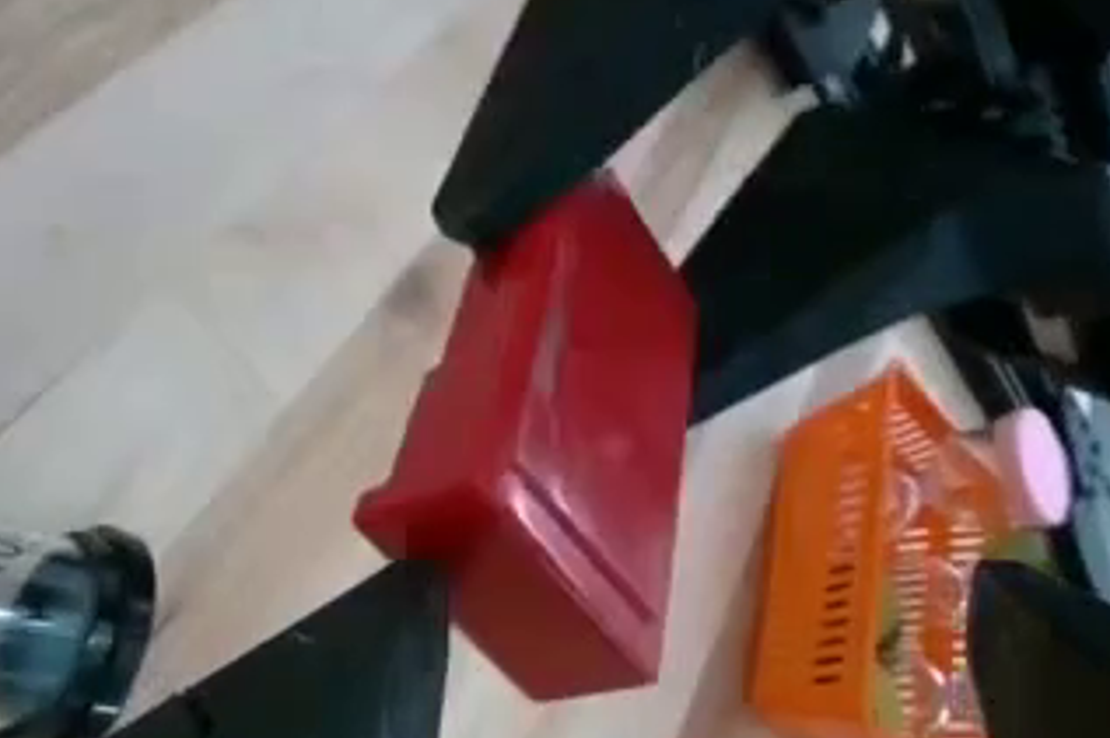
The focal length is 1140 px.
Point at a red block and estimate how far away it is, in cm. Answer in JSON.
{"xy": [526, 494], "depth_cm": 10.5}
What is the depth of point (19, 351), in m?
0.243
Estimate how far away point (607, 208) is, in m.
0.137
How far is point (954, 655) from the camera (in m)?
0.463
